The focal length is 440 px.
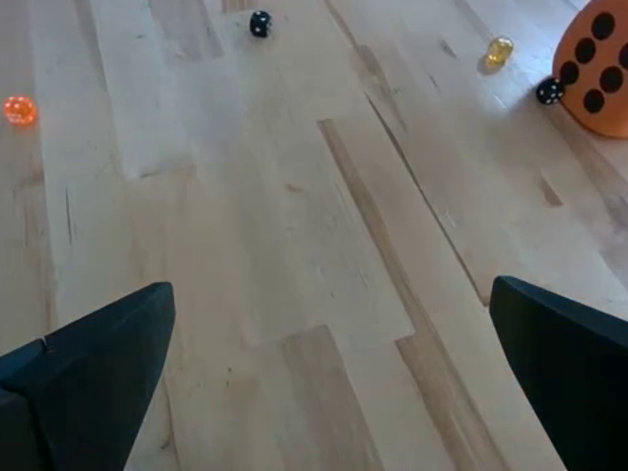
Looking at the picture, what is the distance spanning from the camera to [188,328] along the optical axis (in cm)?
22.9

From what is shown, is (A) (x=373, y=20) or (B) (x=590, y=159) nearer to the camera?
(B) (x=590, y=159)

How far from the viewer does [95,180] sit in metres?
0.265

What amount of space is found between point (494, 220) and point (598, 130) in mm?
119

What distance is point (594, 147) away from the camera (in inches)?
12.37

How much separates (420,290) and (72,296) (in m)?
0.191

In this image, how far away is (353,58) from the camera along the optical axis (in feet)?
1.103

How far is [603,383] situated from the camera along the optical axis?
75 millimetres

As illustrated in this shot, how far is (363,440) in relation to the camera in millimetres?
212

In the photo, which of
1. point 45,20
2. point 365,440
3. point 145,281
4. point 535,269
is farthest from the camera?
point 45,20

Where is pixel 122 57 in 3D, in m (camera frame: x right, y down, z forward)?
(-0.141, -0.131, 0.316)

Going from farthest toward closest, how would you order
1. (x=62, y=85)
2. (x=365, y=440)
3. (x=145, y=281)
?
(x=62, y=85) → (x=145, y=281) → (x=365, y=440)

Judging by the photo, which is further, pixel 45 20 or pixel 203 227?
pixel 45 20

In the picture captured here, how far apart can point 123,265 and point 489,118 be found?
266mm

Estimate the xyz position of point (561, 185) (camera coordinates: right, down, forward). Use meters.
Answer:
(0.165, -0.033, 0.296)

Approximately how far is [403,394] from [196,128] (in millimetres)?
207

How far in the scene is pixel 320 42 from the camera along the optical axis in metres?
0.342

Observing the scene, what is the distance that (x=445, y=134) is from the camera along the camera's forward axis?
30.8 cm

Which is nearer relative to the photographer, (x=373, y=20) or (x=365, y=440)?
(x=365, y=440)

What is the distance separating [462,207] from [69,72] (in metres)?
0.287

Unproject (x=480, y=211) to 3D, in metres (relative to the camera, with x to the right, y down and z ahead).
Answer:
(0.105, -0.015, 0.280)

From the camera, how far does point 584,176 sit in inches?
11.86

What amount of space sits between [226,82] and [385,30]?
141 millimetres
